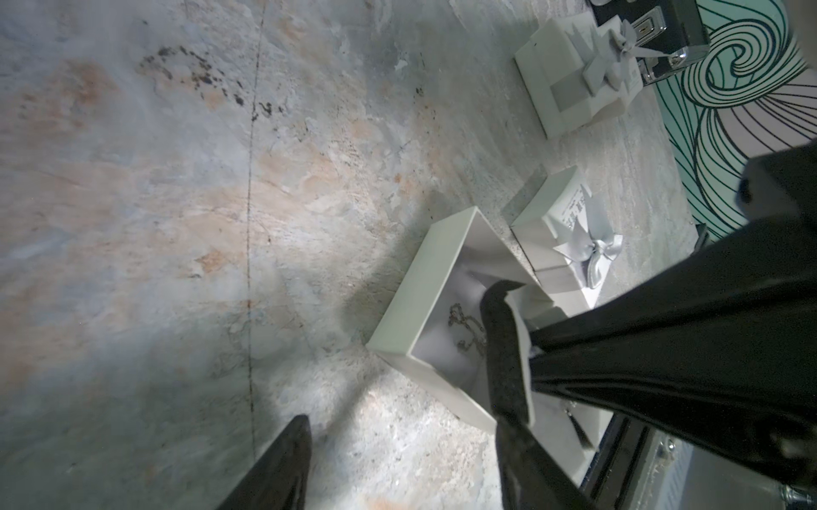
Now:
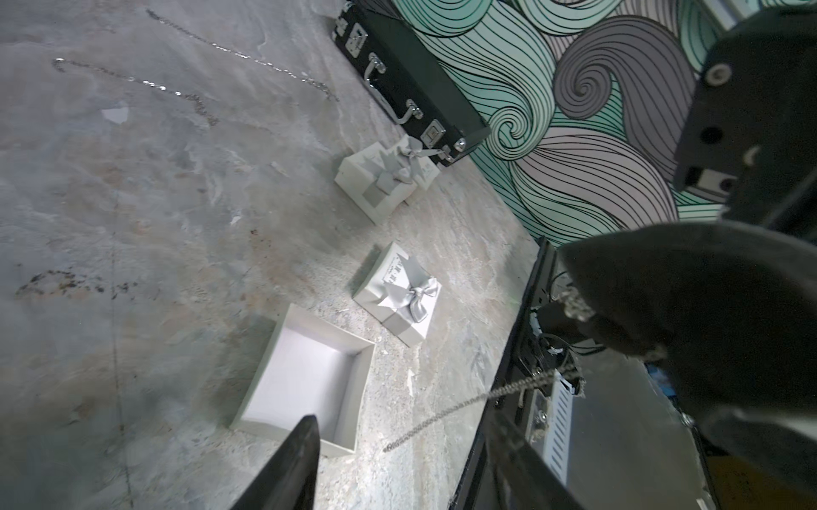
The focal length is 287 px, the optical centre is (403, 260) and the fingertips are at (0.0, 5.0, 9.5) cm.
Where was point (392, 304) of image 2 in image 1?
[569, 253]
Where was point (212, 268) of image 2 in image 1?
[368, 123]
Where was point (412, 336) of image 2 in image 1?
[575, 303]
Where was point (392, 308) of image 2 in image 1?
[566, 258]
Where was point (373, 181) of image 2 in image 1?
[580, 68]
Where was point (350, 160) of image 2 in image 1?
[559, 24]
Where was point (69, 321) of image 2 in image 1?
[199, 131]
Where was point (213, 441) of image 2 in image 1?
[346, 358]
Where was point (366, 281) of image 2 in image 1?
[534, 210]
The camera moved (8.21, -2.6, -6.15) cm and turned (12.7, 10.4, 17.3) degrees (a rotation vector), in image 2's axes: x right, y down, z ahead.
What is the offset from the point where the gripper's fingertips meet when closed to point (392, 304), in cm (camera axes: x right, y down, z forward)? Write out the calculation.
In image 1: (569, 253)
Lens distortion: small
With the camera's turn undone = (569, 253) rotated by (-12.7, -10.4, -17.3) degrees = (507, 276)
Disparity in x = 507 - 392 = 115 px
Pixels from centre = 507 - 403 = 104 px
Depth = (focal length * move right - pixels from centre * move ahead) / disparity = (287 * 8.21 - 104 * (-6.15)) / 115 = (2356.27 - (-639.6)) / 115 = 2995.87 / 115 = 26.1 cm
Right of the camera ~ -0.9 cm
Down from the camera ~ 3.8 cm
From the fingertips = (right, down, depth) - fingertips = (-0.9, 3.8, 26.1) - (0.0, 5.0, 9.5) = (-0.9, -1.2, 16.6) cm
Between the fingers? no
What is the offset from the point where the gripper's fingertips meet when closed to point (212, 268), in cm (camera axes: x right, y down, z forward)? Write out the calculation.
In image 1: (368, 123)
Lens distortion: small
With the camera's turn undone = (368, 123) rotated by (-12.7, -10.4, -17.3) degrees = (289, 213)
Disparity in x = 289 - 212 = 77 px
Pixels from centre = 289 - 403 = -114 px
Depth = (focal length * move right - pixels from centre * move ahead) / disparity = (287 * 8.21 - (-114) * (-6.15)) / 77 = (2356.27 - 701.1) / 77 = 1655.17 / 77 = 21.5 cm
Right of the camera = (x - centre x) * depth / focal length = (212 - 403) * 21.5 / 287 = -14.3 cm
Down from the camera = (y - centre y) * depth / focal length = (268 - 260) * 21.5 / 287 = 0.6 cm
From the fingertips = (right, down, depth) - fingertips = (-14.3, 0.6, 21.5) - (0.0, 5.0, 9.5) = (-14.3, -4.4, 12.0) cm
Between the fingers? no
